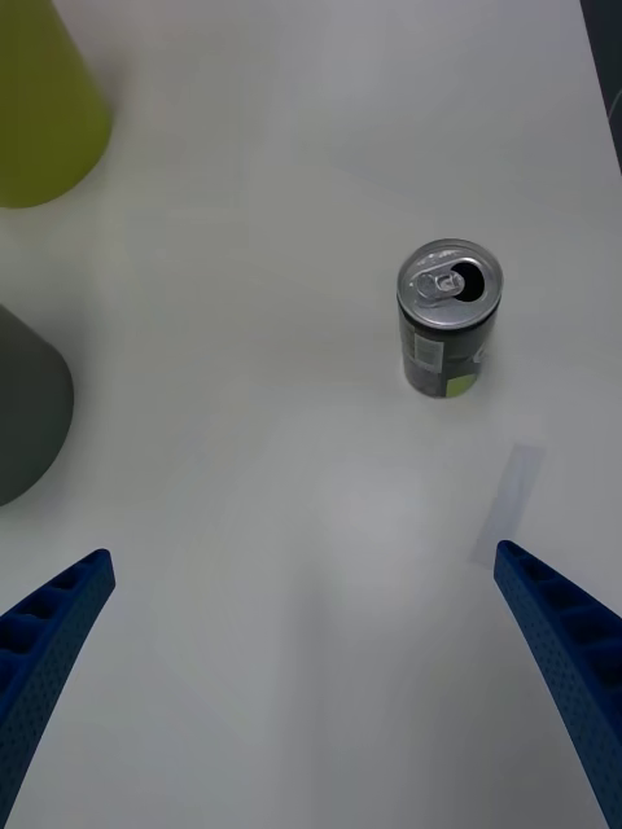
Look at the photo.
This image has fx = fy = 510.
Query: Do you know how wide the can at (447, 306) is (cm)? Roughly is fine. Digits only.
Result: 5
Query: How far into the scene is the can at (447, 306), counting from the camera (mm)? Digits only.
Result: 252
